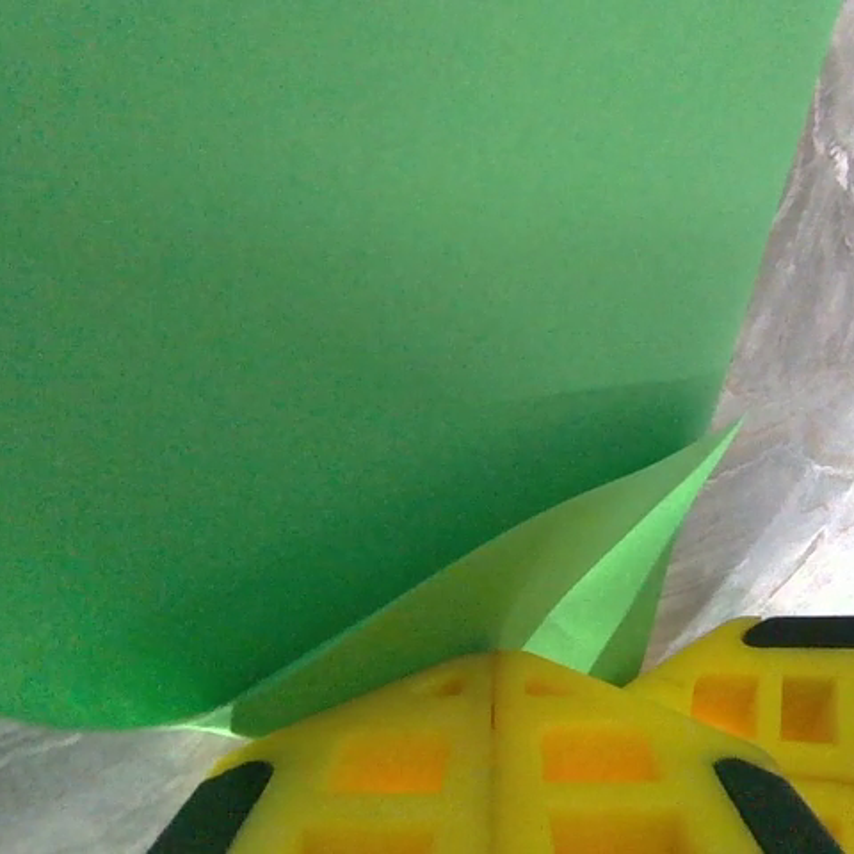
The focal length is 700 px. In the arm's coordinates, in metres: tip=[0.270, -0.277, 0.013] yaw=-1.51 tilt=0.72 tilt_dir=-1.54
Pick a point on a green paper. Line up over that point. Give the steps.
Green paper: at (491, 600)
Spot straight below the gripper: (482, 685)
Offset right in the image ≈ 0.000 m
Offset up in the image ≈ 0.016 m
Image right, in the arm's axes = (cos(yaw), sin(yaw)) = (cos(-1.51), sin(-1.51)) = (0.061, -0.998)
Image up, in the arm's axes = (-sin(yaw), cos(yaw)) = (0.998, 0.061)
Move = offset right * image right + offset up * image up = 0.000 * (0.061, -0.998) + 0.016 * (0.998, 0.061) = (0.016, 0.001) m
New position = tip + move = (0.270, -0.277) + (0.016, 0.001) = (0.286, -0.276) m
Distance to move = sqrt(0.016^2 + 0.001^2) = 0.016 m
Lined up to begin with (within 0.02 m)? 0.016 < 0.02, so yes
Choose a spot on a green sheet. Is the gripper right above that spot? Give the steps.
Green sheet: at (294, 294)
Spot straight below the gripper: (482, 685)
Offset right in the image ≈ -0.020 m
Offset up in the image ≈ 0.058 m
Image right, in the arm's axes = (cos(yaw), sin(yaw)) = (cos(-1.51), sin(-1.51)) = (0.061, -0.998)
Image up, in the arm's axes = (-sin(yaw), cos(yaw)) = (0.998, 0.061)
Move = offset right * image right + offset up * image up = -0.020 * (0.061, -0.998) + 0.058 * (0.998, 0.061) = (0.057, 0.023) m
New position = tip + move = (0.270, -0.277) + (0.057, 0.023) = (0.327, -0.254) m
Distance to move = sqrt(0.057^2 + 0.023^2) = 0.061 m
Lined up (within 0.02 m)? 0.061 >= 0.02, so no
